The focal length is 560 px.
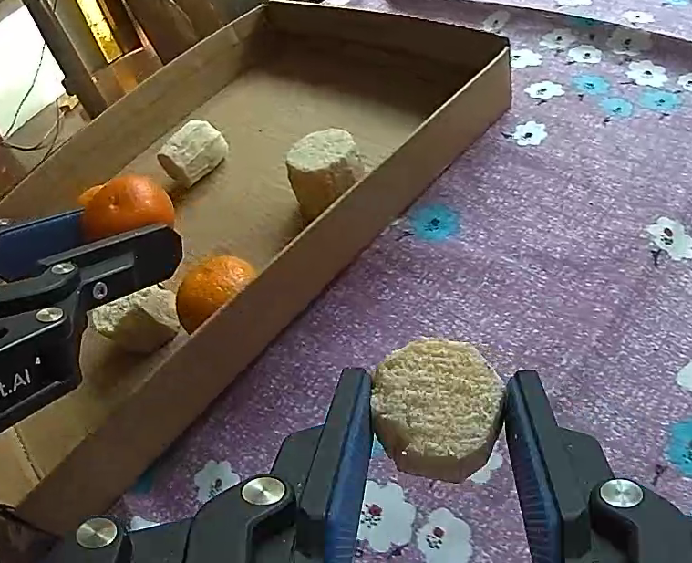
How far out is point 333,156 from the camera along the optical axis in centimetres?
23.8

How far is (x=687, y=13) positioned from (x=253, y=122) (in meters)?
0.301

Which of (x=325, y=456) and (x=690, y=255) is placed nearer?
(x=325, y=456)

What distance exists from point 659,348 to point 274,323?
143 mm

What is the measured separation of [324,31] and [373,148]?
122mm

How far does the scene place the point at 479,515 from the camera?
157 millimetres

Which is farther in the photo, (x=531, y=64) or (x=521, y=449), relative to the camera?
(x=531, y=64)

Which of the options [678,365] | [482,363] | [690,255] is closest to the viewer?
[482,363]

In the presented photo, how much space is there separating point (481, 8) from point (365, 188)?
222 mm

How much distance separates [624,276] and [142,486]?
202mm

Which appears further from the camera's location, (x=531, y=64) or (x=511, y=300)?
(x=531, y=64)

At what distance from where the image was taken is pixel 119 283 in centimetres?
15.9

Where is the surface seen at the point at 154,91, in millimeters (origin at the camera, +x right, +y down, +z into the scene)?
(-132, -123, 346)

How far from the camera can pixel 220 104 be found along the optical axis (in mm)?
360

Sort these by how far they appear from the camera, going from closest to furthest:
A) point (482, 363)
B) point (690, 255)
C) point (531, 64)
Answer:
point (482, 363) → point (690, 255) → point (531, 64)

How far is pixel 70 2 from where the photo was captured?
1.681m

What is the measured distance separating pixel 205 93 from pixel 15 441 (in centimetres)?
25.9

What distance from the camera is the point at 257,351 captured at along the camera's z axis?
8.60 inches

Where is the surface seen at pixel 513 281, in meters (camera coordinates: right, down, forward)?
(0.065, 0.000, 0.210)

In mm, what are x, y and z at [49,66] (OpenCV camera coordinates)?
(-1154, -771, 1798)

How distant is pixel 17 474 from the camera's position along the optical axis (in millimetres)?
189

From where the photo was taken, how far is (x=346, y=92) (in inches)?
12.71

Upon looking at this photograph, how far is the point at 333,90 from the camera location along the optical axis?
328mm
